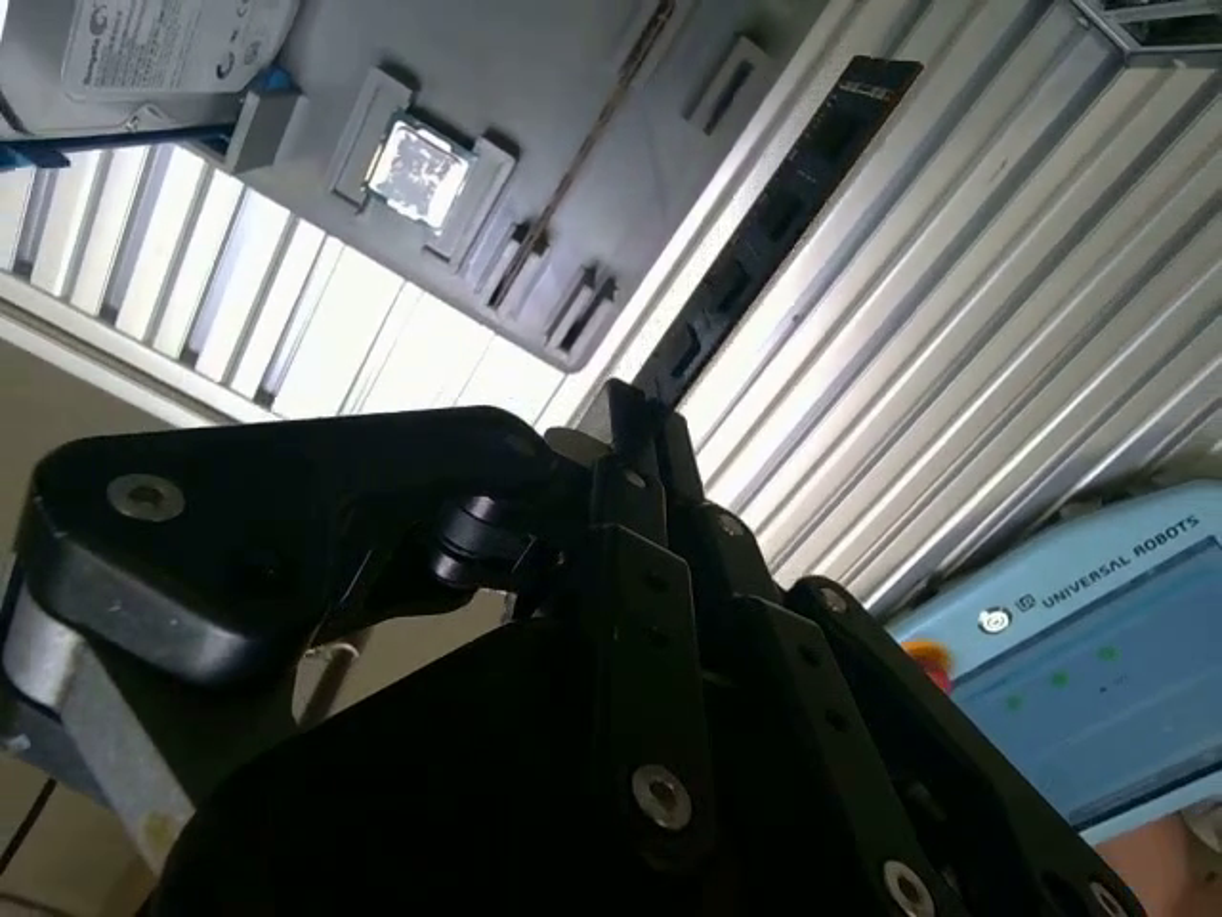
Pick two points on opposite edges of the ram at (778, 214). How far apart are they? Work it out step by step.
Physical size ≈ 7.4 cm
Edges: (649, 394), (889, 61)
Apparent size = sqrt((889 - 649)^2 + (394 - 61)^2) = 410 px
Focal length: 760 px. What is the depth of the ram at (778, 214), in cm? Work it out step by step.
Distance from the camera = focal length * physical size / apparent size = 760 * 7.4 / 410 = 13.7 cm
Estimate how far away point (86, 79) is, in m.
0.202
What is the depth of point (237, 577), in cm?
7.0
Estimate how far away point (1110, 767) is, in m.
0.437
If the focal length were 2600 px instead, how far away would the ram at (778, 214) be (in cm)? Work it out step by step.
Distance from the camera = focal length * physical size / apparent size = 2600 * 7.4 / 410 = 46.9 cm
